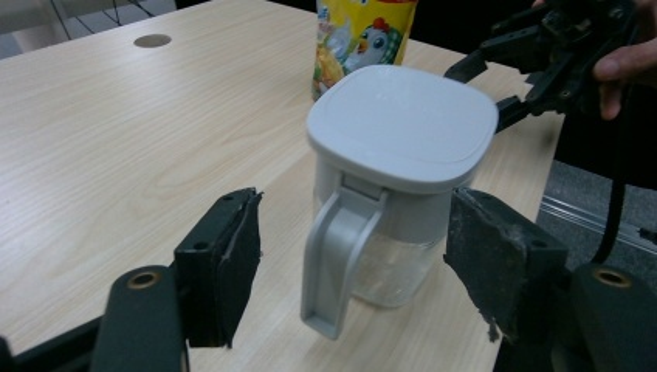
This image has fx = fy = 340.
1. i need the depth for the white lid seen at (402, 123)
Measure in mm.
Somewhere near 142 mm.
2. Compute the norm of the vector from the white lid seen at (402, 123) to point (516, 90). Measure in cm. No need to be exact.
The distance is about 37 cm.
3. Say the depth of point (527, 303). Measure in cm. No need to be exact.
Roughly 7 cm.
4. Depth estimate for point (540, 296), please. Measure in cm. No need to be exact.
I'd say 7 cm.
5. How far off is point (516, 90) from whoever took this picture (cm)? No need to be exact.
Approximately 43 cm.
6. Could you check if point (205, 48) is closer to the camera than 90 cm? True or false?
True
